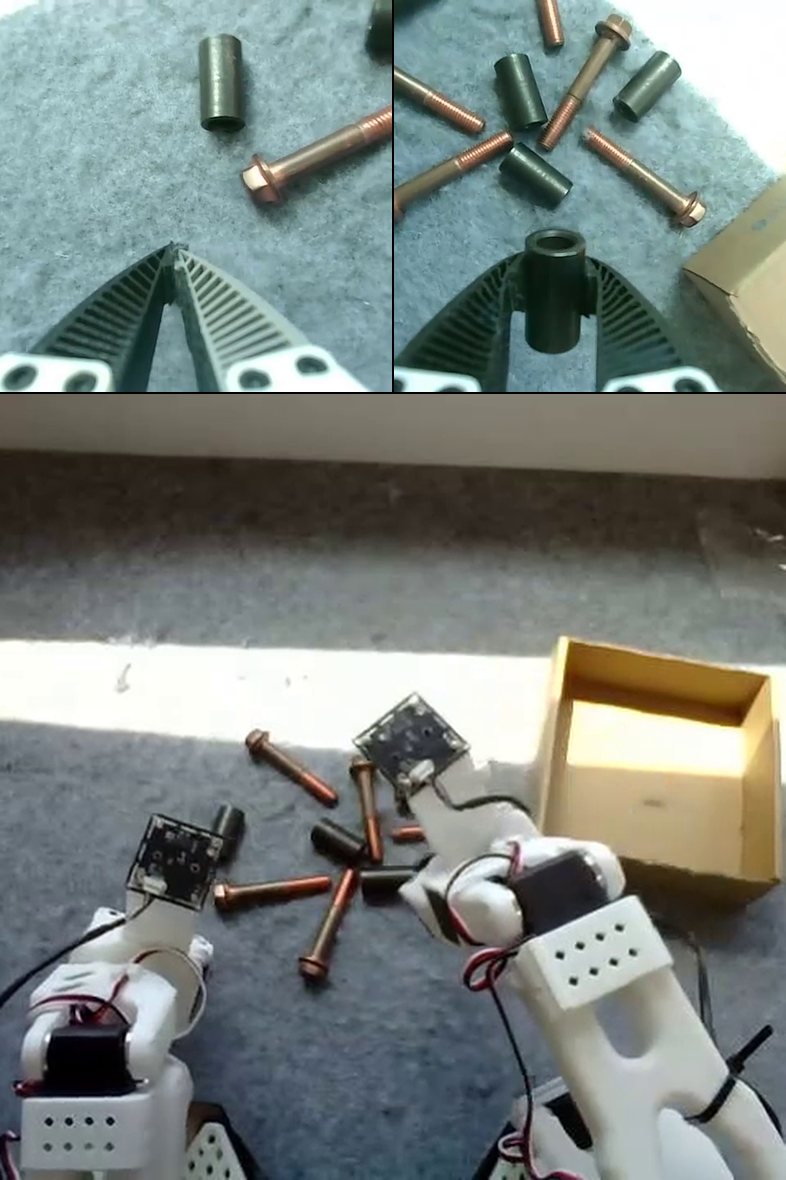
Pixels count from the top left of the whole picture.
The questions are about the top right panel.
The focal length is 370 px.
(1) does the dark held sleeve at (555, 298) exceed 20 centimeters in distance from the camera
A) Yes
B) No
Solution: B)
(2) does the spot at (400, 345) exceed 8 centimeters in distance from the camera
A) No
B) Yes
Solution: B)
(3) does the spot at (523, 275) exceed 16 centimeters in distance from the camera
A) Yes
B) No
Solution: B)
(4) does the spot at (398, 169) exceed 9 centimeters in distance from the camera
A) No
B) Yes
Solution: B)
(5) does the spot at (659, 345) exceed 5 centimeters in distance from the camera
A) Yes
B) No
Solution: A)
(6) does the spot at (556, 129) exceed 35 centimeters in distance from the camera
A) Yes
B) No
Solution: B)
